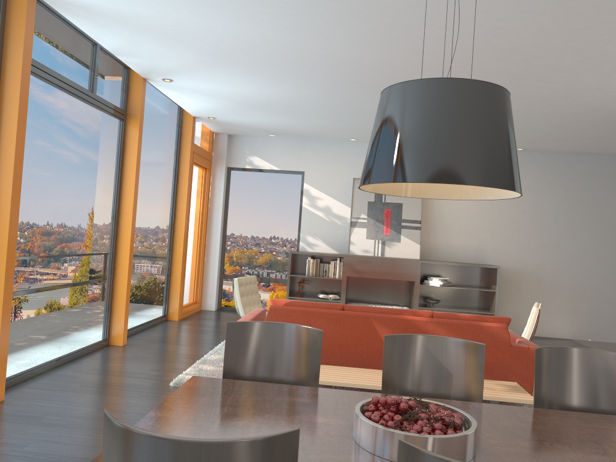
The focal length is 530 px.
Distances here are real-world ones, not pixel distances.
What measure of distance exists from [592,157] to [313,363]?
27.2 ft

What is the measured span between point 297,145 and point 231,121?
151 centimetres

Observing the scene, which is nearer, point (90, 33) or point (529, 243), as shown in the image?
point (90, 33)

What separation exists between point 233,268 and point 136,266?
283 cm

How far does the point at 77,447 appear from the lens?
333 cm

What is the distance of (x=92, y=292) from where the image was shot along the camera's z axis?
581cm

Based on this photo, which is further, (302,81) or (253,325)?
(302,81)

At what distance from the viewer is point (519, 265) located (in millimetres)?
9130

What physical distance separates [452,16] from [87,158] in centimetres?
378

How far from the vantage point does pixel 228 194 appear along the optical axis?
964 cm

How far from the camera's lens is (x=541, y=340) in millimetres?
8709

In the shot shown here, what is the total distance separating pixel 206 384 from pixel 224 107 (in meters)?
5.67

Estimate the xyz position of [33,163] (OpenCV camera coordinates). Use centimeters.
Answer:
(-236, -54, 459)

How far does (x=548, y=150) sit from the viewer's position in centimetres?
898

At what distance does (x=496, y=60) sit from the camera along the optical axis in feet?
16.0

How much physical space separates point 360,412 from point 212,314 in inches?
291

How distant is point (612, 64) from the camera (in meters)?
4.78

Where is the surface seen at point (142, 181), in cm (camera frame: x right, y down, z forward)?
(-215, -58, 693)

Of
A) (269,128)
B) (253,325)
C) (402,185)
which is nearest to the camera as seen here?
(402,185)

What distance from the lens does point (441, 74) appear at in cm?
541

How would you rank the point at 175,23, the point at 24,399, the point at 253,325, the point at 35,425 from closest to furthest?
the point at 253,325
the point at 35,425
the point at 24,399
the point at 175,23

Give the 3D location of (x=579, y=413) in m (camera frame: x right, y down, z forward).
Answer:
(1.21, 0.83, 2.37)

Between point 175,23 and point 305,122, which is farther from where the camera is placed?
point 305,122
